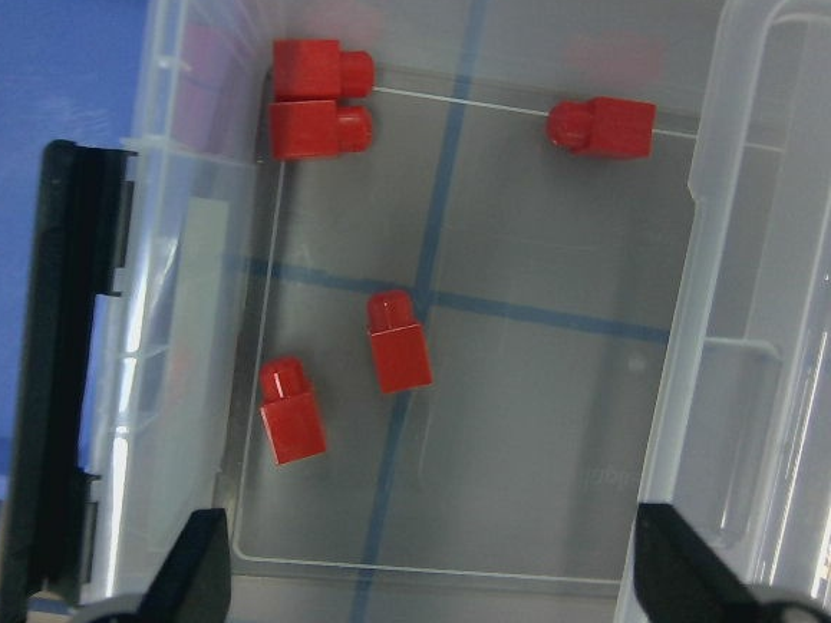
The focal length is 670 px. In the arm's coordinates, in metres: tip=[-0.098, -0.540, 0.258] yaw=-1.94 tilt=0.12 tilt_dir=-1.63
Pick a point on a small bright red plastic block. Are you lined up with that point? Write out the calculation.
Small bright red plastic block: at (395, 332)
Going straight down, the gripper lands at: (351, 341)
Offset right in the image: about 0.022 m
Offset up in the image: about 0.012 m
Image right, in the arm's axes = (cos(yaw), sin(yaw)) = (cos(-1.94), sin(-1.94)) = (-0.361, -0.933)
Image up, in the arm's axes = (-sin(yaw), cos(yaw)) = (0.933, -0.361)
Move = offset right * image right + offset up * image up = 0.022 * (-0.361, -0.933) + 0.012 * (0.933, -0.361) = (0.003, -0.025) m
New position = tip + move = (-0.098, -0.540) + (0.003, -0.025) = (-0.095, -0.565) m
Length of the move = sqrt(0.003^2 + (-0.025)^2) = 0.025 m
Lined up (within 0.02 m)? 0.025 >= 0.02, so no
